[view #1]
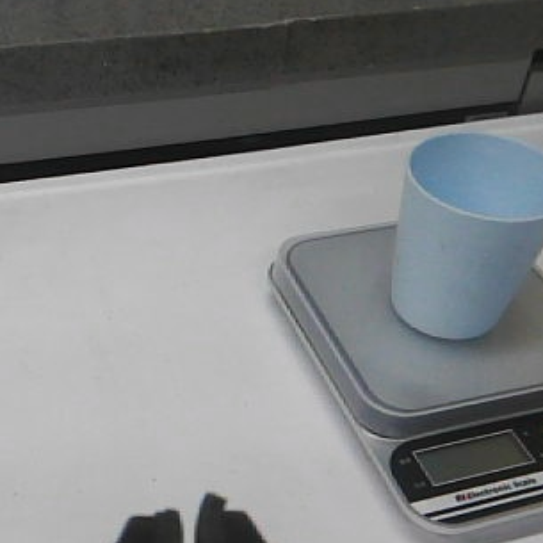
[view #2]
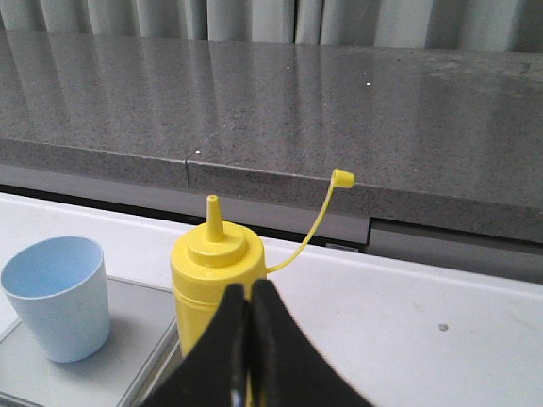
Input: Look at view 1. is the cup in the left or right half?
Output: Right.
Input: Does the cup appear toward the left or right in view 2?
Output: Left.
